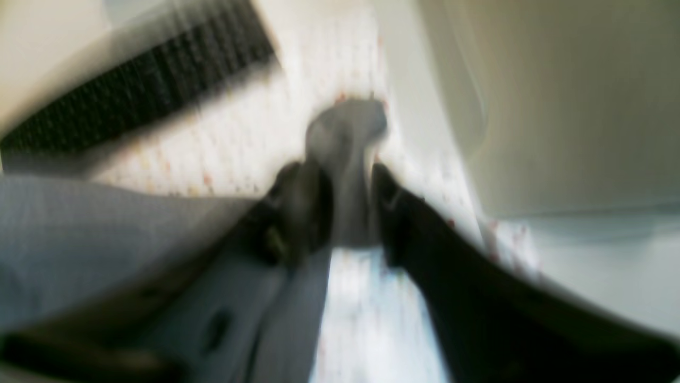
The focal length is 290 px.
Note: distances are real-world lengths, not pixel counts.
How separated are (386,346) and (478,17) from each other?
1.380 feet

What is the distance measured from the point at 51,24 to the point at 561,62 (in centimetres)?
73.7

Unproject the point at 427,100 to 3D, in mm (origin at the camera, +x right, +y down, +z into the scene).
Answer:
(110, -115, 369)

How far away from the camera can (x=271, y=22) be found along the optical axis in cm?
41.1

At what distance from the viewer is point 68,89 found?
1.384 feet

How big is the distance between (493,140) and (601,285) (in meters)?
0.195

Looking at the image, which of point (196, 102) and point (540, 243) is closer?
point (540, 243)

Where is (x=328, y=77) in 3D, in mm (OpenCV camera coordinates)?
(-16, -151, 387)

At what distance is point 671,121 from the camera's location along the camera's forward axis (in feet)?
1.044

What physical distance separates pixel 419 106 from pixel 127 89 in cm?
40.7

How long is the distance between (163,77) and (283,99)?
0.177 m

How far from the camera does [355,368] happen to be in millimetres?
321

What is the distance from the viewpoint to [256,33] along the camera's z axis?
40.7 centimetres

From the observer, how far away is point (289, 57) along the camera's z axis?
39.7cm

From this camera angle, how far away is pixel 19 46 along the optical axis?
44.6 centimetres

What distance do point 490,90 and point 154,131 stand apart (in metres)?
0.443

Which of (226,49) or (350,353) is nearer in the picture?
(350,353)

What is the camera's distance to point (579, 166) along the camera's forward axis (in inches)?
13.15

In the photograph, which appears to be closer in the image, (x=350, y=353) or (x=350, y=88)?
(x=350, y=353)

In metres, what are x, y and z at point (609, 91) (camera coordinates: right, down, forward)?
(0.314, -0.117, 0.335)

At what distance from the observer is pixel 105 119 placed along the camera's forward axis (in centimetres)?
40.6
